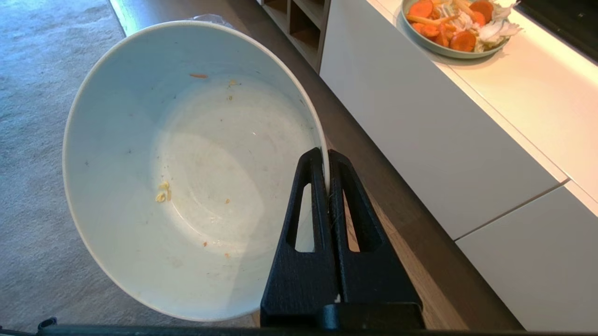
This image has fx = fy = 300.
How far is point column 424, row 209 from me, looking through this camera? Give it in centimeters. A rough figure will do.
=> 83 cm.
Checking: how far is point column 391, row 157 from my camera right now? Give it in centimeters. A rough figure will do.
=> It's about 76 cm away.
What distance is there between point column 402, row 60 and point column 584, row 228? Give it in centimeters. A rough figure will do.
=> I get 39 cm.
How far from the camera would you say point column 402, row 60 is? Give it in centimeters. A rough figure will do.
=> Roughly 58 cm from the viewpoint.
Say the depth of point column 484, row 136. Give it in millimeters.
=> It's 498 mm away.
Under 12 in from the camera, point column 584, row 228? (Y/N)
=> N
